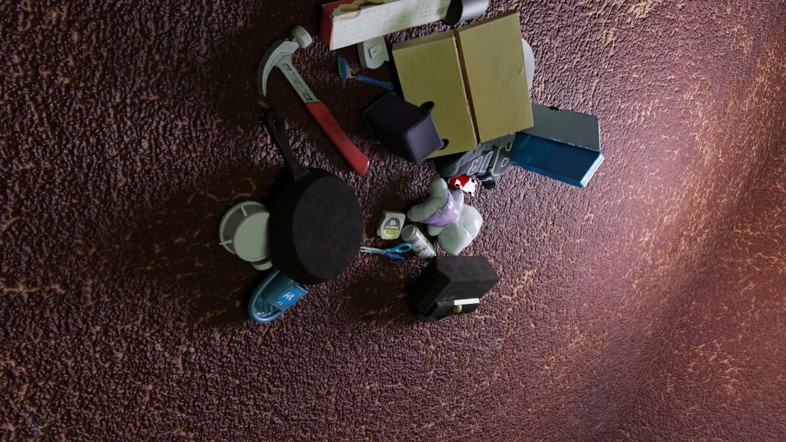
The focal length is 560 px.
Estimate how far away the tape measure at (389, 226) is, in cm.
125.9
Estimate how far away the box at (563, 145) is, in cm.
132.9
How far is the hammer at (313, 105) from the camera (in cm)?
105.2
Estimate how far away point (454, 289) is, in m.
1.336
